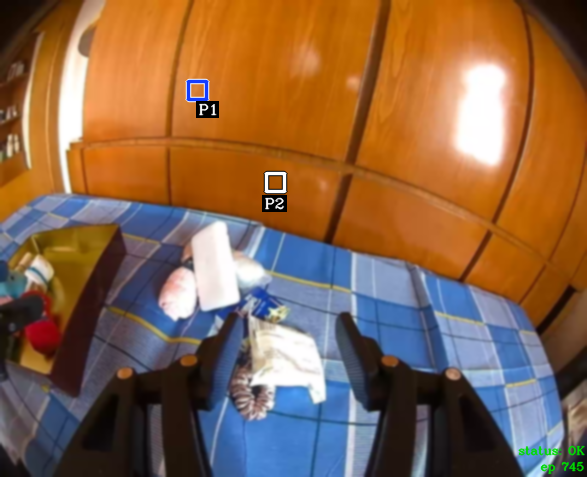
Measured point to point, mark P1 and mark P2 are 0.25 m apart.
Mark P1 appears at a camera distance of 0.32 m.
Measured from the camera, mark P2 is 0.41 m away.
